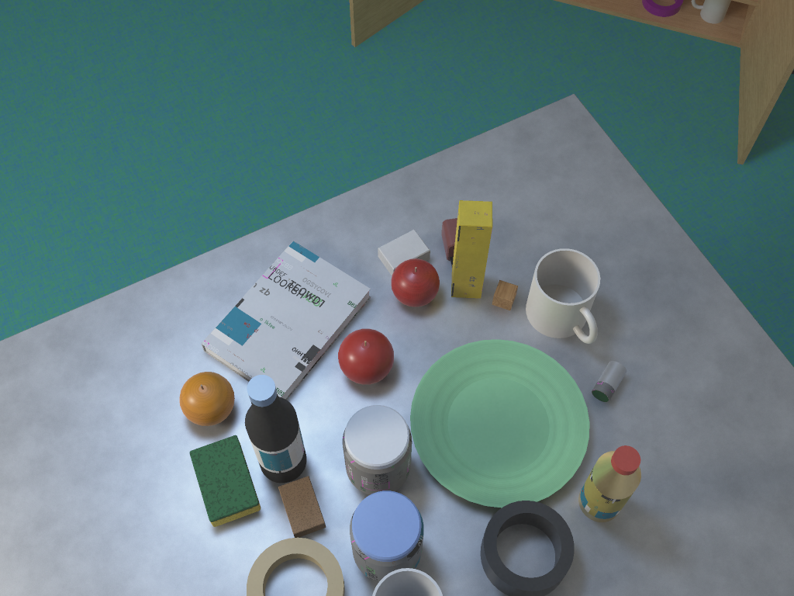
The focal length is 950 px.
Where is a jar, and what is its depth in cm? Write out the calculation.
Location: (377, 449)
Opposite edges: (343, 450), (411, 450)
Size in pixels = 411 − 343 = 68 px
True size ≈ 7.9 cm
Depth = focal length × true size / size in pixels = 950 × 7.9 / 68 = 110.4 cm
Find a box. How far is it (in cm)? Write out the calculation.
Location: (302, 507)
Opposite edges: (293, 481), (310, 532)
Size in pixels = √((310 − 293)² + (532 − 481)²) = 54 px
True size ≈ 6.6 cm
Depth = focal length × true size / size in pixels = 950 × 6.6 / 54 = 116.1 cm
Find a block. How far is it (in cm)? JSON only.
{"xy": [505, 295], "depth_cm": 130.2}
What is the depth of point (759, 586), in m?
1.14
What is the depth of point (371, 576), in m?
1.12
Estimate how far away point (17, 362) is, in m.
1.28
